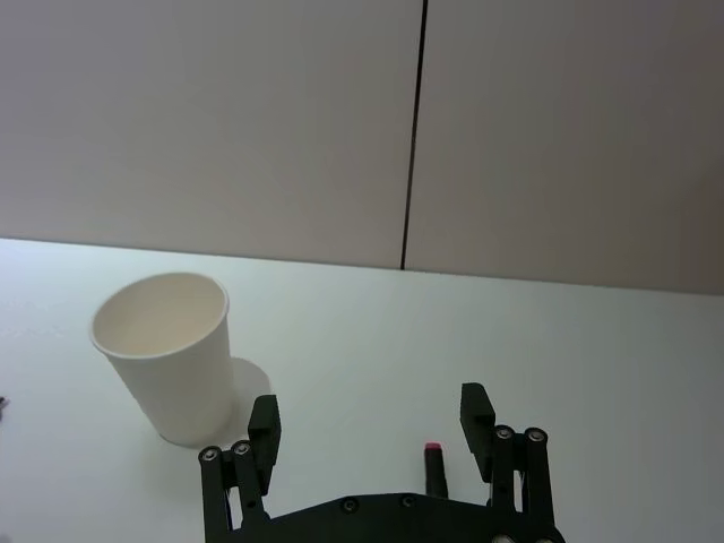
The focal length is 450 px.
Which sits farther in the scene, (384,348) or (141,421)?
(384,348)

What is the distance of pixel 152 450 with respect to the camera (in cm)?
35.6

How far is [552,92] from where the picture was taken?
38.1 centimetres

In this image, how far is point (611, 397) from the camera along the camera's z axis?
0.402 m

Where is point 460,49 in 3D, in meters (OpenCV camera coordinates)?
(0.084, -0.187, 0.372)

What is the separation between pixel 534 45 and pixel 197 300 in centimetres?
34.4

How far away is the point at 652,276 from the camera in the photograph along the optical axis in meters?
0.478

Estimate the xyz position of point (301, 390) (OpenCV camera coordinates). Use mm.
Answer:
(-53, 107, 401)

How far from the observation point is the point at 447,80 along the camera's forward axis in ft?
1.275

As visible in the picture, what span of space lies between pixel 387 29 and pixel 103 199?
372 millimetres

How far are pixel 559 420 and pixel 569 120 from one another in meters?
0.264

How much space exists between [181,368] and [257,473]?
0.568 feet

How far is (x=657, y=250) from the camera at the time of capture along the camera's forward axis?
45.8 cm

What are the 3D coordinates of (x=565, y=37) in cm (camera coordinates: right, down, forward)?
(16.5, -18.9, 35.6)

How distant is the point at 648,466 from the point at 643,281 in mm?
211

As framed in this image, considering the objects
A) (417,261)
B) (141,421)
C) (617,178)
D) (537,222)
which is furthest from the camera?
(417,261)

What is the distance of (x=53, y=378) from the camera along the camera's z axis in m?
0.407

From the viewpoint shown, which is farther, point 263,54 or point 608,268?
point 608,268

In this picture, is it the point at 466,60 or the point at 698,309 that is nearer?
the point at 466,60

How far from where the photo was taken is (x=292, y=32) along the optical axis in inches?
15.07

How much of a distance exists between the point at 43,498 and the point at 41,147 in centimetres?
36.1

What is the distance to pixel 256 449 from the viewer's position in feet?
0.508

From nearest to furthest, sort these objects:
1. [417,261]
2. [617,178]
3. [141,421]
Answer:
1. [141,421]
2. [617,178]
3. [417,261]
